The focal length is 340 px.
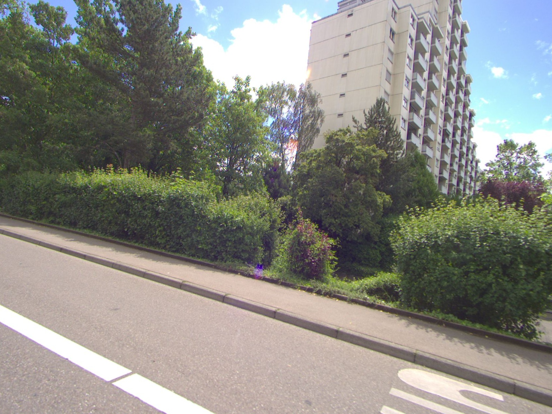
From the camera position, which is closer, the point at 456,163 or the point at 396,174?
the point at 396,174

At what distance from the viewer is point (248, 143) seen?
23.3 m

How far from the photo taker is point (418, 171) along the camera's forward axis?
96.8ft

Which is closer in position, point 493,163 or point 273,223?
point 273,223

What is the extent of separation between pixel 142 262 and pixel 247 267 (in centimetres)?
238

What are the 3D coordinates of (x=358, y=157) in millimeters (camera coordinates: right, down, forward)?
(5658, -3256, 23895)

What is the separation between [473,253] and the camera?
19.7 ft

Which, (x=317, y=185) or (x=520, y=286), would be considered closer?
(x=520, y=286)

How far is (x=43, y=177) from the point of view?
13.1m

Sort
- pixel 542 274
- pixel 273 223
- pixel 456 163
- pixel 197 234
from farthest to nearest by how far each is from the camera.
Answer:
1. pixel 456 163
2. pixel 273 223
3. pixel 197 234
4. pixel 542 274

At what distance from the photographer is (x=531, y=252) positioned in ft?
18.4

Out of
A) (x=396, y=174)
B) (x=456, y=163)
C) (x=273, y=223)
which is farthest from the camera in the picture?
(x=456, y=163)

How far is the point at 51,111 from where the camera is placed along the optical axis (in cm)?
1494

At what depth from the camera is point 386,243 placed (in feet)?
77.1

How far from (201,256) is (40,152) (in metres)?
11.2

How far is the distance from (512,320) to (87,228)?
11938 mm

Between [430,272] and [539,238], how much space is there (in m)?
1.88

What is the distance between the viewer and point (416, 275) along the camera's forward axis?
271 inches

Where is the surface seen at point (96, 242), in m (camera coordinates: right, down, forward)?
(-5.36, 1.00, 9.89)

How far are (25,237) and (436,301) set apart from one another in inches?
400

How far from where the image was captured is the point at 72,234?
421 inches

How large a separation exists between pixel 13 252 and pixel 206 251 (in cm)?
429

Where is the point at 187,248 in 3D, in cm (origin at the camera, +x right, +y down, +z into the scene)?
(-240, 109, 908)
